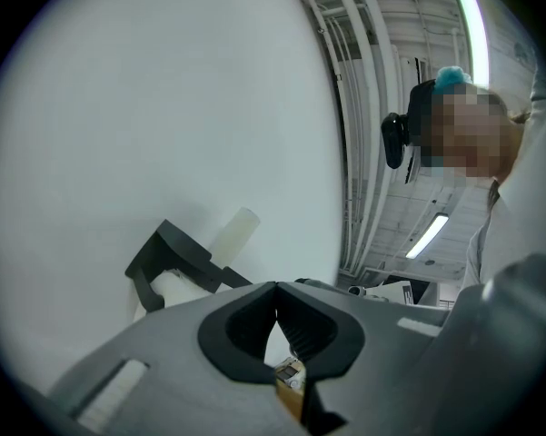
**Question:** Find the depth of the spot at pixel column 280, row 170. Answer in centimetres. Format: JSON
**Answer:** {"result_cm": 40.5}

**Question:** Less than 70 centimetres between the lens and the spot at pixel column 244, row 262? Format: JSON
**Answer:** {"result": true}

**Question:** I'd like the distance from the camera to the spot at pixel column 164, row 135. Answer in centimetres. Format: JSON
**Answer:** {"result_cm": 15.0}

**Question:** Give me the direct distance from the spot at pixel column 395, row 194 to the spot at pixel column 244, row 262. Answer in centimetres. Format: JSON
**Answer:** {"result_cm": 231.5}

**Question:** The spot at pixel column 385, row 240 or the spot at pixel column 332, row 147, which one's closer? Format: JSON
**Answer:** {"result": "spot at pixel column 332, row 147"}

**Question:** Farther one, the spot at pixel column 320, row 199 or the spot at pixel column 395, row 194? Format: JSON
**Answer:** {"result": "spot at pixel column 395, row 194"}

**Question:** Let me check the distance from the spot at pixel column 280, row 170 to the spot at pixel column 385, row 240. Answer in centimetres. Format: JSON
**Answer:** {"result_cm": 317.9}

